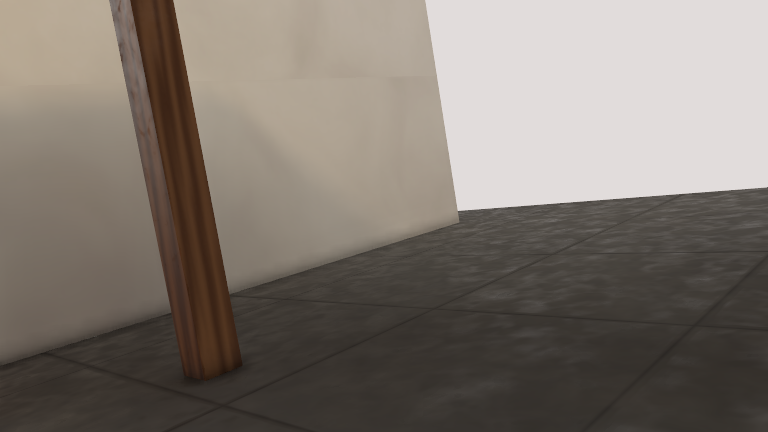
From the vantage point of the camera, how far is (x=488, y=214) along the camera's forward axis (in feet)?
7.213

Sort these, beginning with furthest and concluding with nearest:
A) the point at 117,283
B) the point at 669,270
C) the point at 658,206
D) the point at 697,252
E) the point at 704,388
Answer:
the point at 658,206, the point at 117,283, the point at 697,252, the point at 669,270, the point at 704,388

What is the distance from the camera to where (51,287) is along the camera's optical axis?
3.850ft

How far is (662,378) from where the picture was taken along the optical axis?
59.9cm

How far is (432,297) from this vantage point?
108.8 centimetres

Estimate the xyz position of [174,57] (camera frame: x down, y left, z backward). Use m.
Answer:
(-0.210, 0.277, -0.818)

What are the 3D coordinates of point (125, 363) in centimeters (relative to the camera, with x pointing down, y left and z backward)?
(23.5, 41.2, -98.5)

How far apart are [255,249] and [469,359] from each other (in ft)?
2.870

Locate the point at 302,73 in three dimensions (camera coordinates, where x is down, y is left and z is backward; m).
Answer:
(-0.378, 0.216, -1.642)

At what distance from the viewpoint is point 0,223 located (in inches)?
44.03

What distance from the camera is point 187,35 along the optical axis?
4.615 feet

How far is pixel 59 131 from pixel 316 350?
28.13 inches

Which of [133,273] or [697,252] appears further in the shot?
[133,273]

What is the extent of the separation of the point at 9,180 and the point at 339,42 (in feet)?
3.058

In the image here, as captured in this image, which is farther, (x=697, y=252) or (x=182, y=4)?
(x=182, y=4)

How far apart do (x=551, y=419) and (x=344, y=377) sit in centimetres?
28.1

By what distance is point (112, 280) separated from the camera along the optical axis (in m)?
1.256

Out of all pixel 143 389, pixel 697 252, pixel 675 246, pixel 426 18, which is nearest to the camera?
pixel 143 389

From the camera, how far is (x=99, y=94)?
1258mm

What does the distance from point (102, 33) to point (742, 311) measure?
1239mm

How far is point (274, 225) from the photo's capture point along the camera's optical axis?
61.02 inches

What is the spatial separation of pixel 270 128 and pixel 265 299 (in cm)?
46.6

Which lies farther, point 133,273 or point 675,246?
point 133,273
